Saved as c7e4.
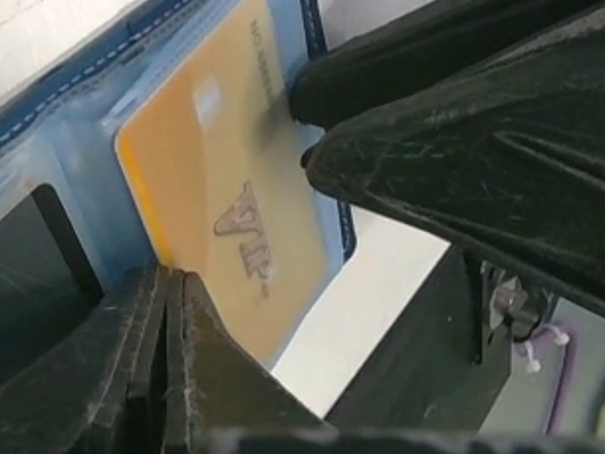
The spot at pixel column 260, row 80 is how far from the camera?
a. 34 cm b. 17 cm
b.

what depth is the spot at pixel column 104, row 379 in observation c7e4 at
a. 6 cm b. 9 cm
b.

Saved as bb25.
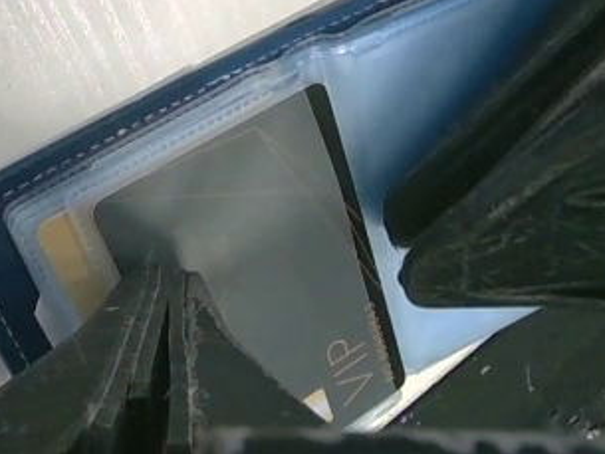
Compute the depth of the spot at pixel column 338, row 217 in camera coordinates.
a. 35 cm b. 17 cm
b.

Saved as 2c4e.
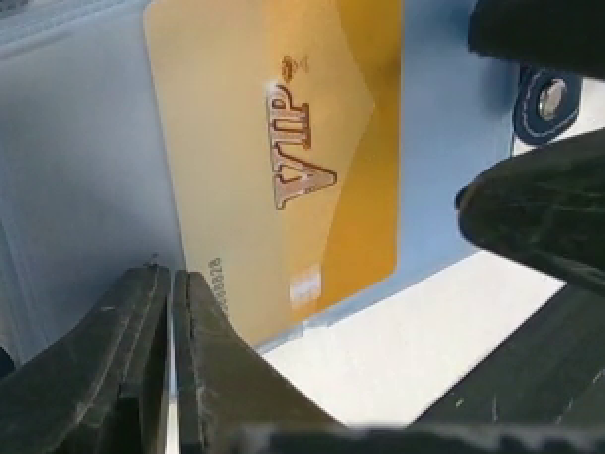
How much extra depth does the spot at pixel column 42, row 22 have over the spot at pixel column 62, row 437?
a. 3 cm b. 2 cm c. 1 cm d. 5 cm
d.

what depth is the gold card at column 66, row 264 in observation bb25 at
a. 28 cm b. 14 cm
b.

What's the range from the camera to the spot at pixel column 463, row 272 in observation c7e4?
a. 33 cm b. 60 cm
a.

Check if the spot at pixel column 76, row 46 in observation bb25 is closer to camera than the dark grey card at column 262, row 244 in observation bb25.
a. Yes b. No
a.

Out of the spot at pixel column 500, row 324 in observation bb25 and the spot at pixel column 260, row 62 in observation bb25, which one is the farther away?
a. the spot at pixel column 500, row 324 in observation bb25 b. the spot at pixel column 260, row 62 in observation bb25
a.

